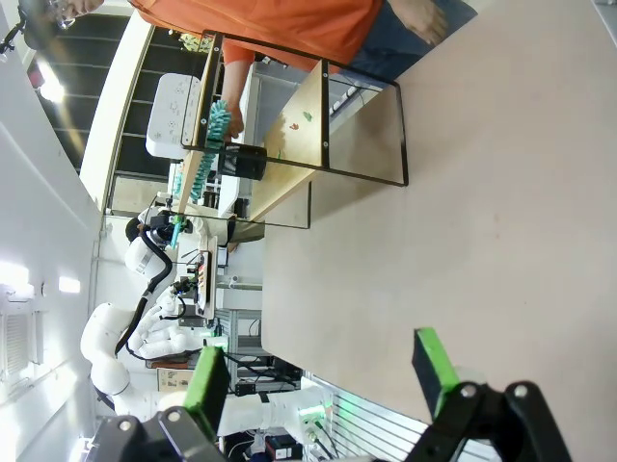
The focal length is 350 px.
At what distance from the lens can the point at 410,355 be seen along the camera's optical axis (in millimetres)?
502

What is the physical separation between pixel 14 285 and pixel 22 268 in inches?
9.02

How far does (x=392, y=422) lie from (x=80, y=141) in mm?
6003

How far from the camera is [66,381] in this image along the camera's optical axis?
3502mm

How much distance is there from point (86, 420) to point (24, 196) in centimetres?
393.5

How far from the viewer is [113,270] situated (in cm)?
538.7

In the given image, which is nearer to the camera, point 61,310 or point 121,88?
point 61,310

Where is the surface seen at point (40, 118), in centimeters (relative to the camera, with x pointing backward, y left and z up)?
(-236.0, 248.3, 109.9)

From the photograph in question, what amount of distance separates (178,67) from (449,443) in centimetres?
667.4

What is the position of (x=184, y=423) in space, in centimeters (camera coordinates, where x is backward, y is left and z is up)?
(-8.4, 3.5, -5.3)

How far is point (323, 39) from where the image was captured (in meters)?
0.649

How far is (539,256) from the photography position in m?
0.322

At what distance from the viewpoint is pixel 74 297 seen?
13.503 feet

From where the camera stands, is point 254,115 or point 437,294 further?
point 254,115

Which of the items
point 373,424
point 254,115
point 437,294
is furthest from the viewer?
point 254,115

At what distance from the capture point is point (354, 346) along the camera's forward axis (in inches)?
25.78

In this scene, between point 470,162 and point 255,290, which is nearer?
point 470,162

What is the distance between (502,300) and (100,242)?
20.637 feet

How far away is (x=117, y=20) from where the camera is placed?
4.783 m

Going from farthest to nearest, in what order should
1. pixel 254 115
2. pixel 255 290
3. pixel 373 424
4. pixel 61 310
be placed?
pixel 61 310
pixel 255 290
pixel 254 115
pixel 373 424

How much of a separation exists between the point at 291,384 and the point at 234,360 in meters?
0.534

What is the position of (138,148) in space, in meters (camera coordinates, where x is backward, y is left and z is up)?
(-5.313, 2.936, 1.533)

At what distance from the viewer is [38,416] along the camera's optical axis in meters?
2.401
